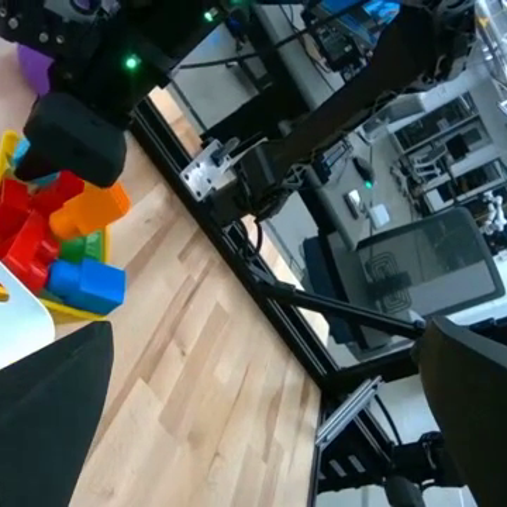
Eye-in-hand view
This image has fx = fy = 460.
Would the blue block @ (86, 283) go between two walls 5.4 cm apart? (yes/no)
Yes
What is the depth value of the blue block @ (86, 283)? Tell me briefly.
About 35.3 cm from the camera.
What does the blue block @ (86, 283) measure lengthwise? Tell me briefly.
Roughly 5.8 cm at its longest.
